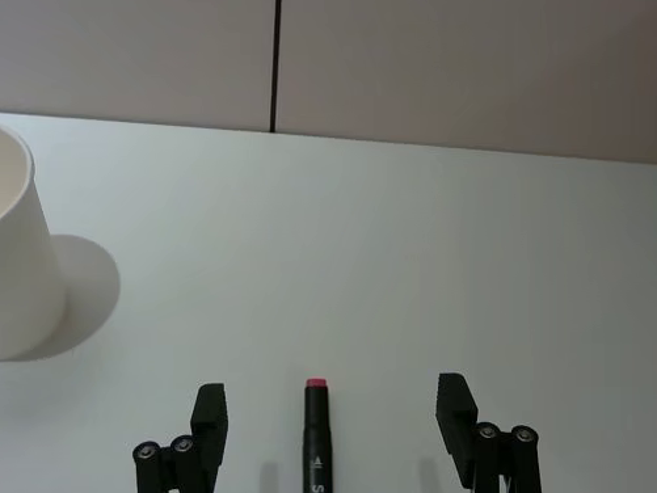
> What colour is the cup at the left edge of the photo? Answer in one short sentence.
The cup is white.
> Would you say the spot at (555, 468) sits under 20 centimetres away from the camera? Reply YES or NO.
NO
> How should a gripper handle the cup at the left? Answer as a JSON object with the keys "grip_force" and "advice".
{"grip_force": "gentle", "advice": "Hold it lightly by the sides and keep it upright, so that it isn't crushed and anything inside doesn't spill."}
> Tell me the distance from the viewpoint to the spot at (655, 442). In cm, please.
31.7
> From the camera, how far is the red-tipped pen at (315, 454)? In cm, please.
26.7
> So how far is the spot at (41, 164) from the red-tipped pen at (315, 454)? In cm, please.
29.8
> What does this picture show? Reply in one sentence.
A robot gripper's two black fingers are open on either side of a marker on a pale surface, with a cup partly in view at the left.
